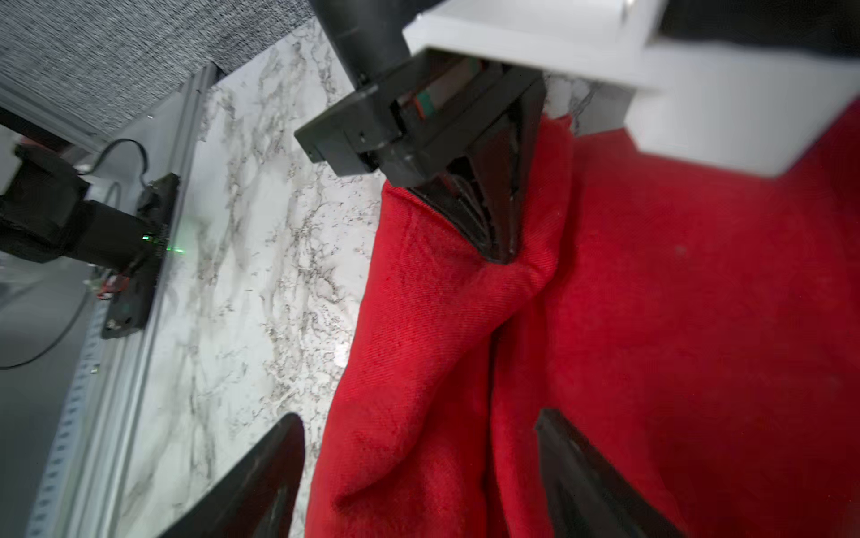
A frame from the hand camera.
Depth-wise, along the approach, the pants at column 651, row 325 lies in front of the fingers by 0.05 m.
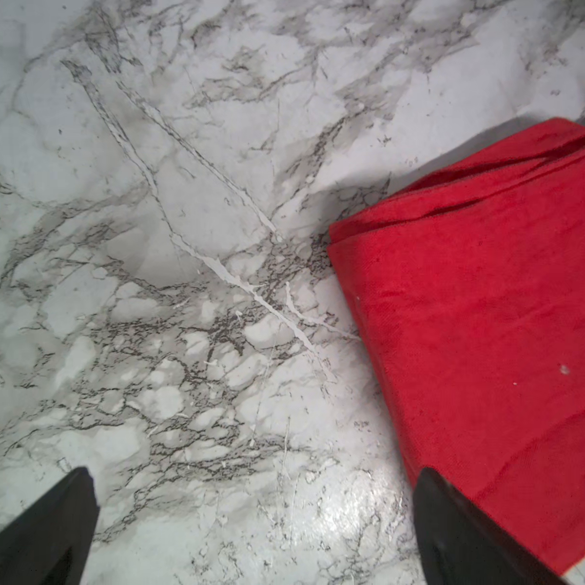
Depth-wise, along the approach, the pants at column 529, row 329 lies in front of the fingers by 0.13 m.
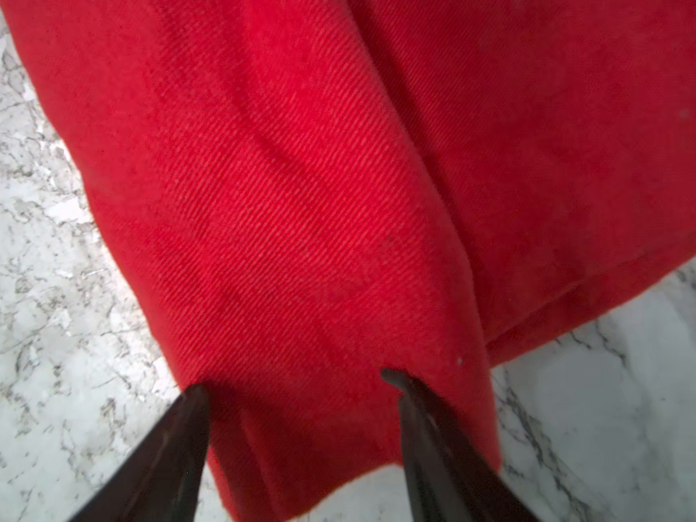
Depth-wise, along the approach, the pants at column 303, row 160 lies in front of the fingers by 0.02 m.
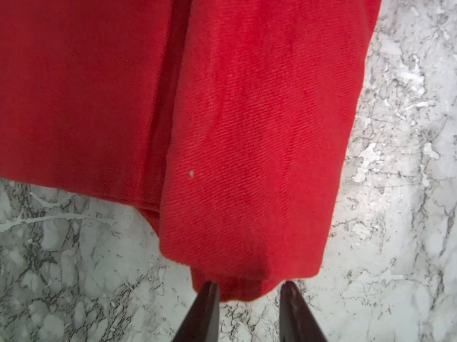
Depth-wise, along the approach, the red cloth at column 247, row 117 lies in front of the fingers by 0.05 m.
